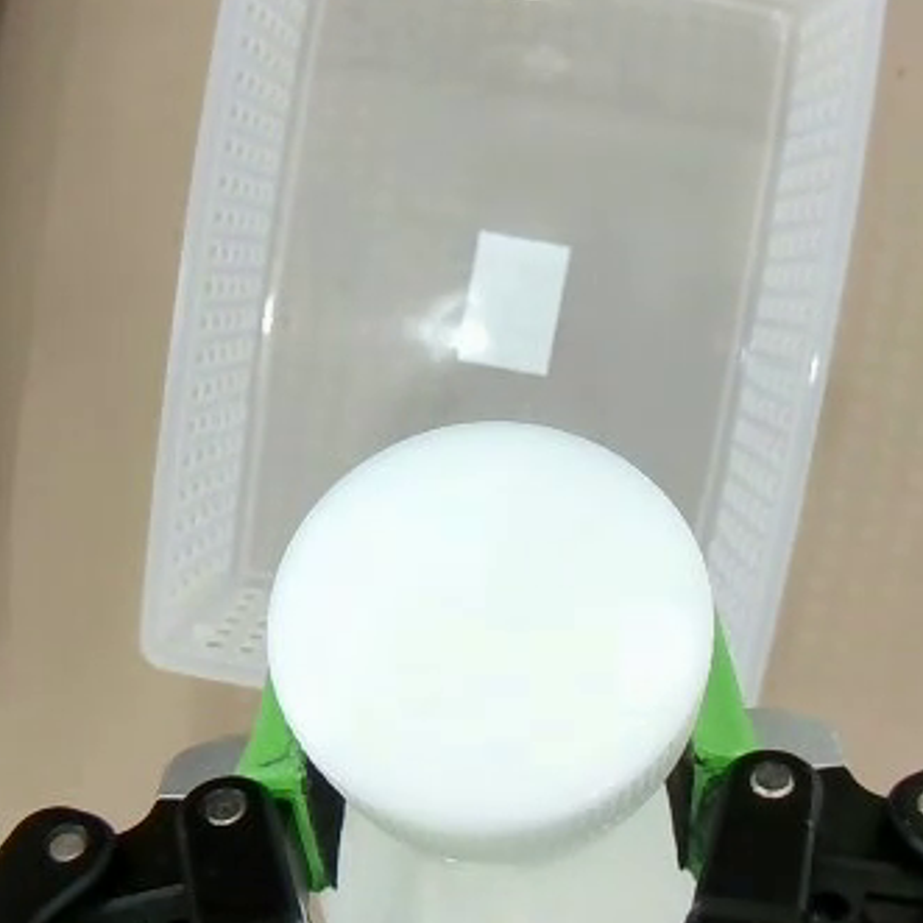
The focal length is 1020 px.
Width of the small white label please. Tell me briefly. Something like 36 millimeters.
